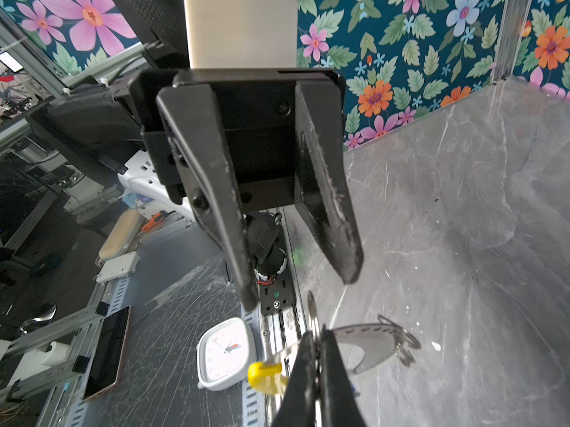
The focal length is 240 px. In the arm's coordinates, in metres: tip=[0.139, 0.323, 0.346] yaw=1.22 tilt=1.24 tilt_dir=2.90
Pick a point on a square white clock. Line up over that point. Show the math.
Square white clock: at (224, 355)
Spot straight below the gripper: (392, 417)
Error right in the image ≈ -0.257 m
Error up in the image ≈ 0.080 m
Image right, in the arm's axes = (cos(yaw), sin(yaw)) = (cos(1.22), sin(1.22)) = (0.344, 0.939)
Image up, in the arm's axes = (-sin(yaw), cos(yaw)) = (-0.939, 0.344)
Move = error right × image right + error up × image up = -0.257 × (0.344, 0.939) + 0.080 × (-0.939, 0.344) = (-0.164, -0.214) m
Goal = tip + move = (0.139, 0.323) + (-0.164, -0.214) = (-0.025, 0.109) m
Length of the move = √((-0.164)² + (-0.214)²) = 0.270 m
Already lined up (within 0.02 m)? 0.270 ≥ 0.02, so no
